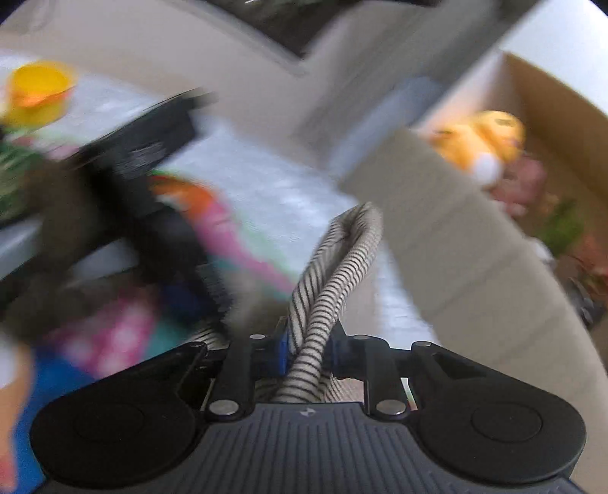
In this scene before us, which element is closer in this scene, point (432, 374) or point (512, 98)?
point (432, 374)

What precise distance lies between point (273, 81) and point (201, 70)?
0.39 metres

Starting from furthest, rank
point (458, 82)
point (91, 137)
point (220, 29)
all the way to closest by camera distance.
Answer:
1. point (220, 29)
2. point (458, 82)
3. point (91, 137)

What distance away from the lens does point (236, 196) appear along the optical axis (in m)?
0.45

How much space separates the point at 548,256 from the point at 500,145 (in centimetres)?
39.9

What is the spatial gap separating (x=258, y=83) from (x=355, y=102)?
536 mm

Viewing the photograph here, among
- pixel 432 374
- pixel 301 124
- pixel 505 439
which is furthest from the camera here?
pixel 301 124

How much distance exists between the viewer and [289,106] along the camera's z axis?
56.26 inches

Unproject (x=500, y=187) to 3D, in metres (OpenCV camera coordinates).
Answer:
(0.757, -0.276, 0.907)

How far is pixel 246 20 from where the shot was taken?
98.4 cm

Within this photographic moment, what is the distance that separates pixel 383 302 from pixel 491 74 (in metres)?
0.92

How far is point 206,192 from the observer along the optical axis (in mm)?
384

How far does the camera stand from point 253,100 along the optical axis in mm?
1330

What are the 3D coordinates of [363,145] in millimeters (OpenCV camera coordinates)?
(298, -613, 1443)

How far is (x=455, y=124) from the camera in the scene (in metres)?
0.80

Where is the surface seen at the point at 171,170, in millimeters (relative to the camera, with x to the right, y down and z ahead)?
(-206, -132, 380)

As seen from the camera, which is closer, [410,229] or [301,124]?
[410,229]

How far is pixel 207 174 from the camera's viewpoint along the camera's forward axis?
44.1 cm

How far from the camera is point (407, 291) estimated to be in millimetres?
670

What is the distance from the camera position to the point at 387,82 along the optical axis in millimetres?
1328

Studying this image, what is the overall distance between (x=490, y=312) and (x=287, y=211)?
48.5 centimetres

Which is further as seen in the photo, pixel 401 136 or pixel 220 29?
pixel 220 29

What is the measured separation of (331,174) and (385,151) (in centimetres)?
68.1
